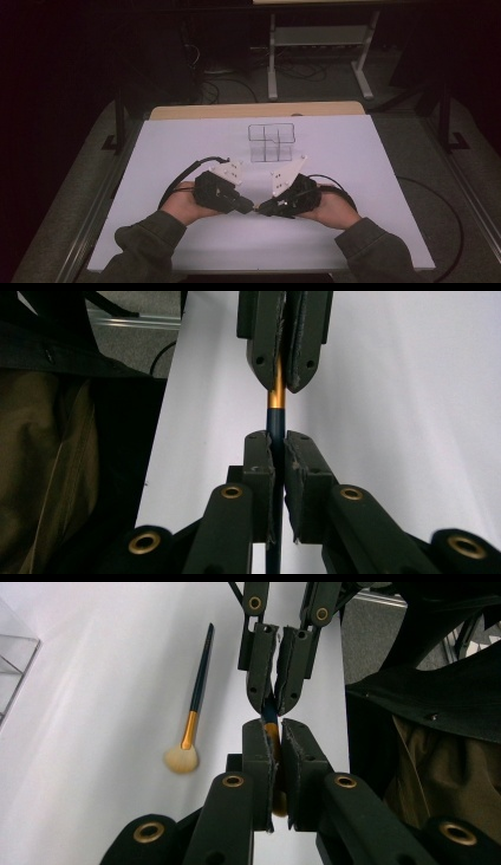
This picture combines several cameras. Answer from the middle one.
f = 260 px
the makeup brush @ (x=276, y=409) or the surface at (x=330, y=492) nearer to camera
The surface at (x=330, y=492)
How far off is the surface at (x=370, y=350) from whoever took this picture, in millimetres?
Approx. 281 millimetres
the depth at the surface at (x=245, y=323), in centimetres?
Approx. 9 centimetres
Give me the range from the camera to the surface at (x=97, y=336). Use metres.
Approx. 1.18 metres
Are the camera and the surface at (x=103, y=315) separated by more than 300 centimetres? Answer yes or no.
No
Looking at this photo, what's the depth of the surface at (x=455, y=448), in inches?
Approx. 9 inches
